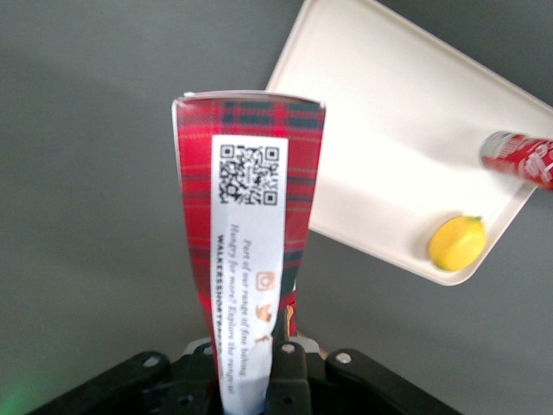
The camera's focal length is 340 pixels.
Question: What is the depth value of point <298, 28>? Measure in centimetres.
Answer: It's about 36.9 cm away.

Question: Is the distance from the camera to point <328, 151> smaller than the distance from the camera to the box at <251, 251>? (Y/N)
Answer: N.

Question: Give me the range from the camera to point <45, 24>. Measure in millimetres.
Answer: Roughly 353 mm from the viewpoint.

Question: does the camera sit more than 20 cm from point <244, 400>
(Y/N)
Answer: N.

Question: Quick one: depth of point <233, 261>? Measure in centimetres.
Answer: Looks like 7.8 cm.

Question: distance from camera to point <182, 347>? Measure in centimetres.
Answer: About 50.5 cm from the camera.

